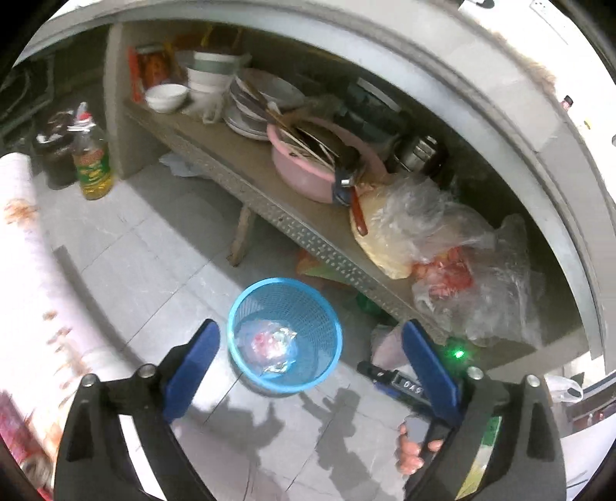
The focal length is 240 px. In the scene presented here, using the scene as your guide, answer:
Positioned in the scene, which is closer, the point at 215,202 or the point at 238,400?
the point at 238,400

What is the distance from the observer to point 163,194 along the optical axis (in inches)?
30.40

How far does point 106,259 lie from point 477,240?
97.2 centimetres

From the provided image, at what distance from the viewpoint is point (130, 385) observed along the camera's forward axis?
54 millimetres

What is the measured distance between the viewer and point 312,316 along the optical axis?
58.7 cm

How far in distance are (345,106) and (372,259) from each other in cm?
41.6

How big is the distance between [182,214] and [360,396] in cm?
87.5

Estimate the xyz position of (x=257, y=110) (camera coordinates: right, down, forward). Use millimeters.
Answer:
(-100, -297, 399)

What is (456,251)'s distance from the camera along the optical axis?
0.393 meters

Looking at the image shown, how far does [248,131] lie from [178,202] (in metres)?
0.456

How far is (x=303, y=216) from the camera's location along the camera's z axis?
17.87 inches

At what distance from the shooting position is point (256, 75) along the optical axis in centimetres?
44.9

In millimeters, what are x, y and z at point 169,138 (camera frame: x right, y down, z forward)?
(-363, -317, 483)

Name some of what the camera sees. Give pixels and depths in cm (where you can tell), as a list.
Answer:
- pink basin (308, 170): 39.0 cm
- oil bottle (92, 166)
- blue mesh waste basket (285, 335)
- low perforated shelf (293, 227): 46.4 cm

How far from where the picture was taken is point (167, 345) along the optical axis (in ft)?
1.741

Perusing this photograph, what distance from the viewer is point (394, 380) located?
24.7 centimetres

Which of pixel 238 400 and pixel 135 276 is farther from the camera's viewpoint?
pixel 135 276

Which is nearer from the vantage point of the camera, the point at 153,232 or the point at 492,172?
the point at 492,172
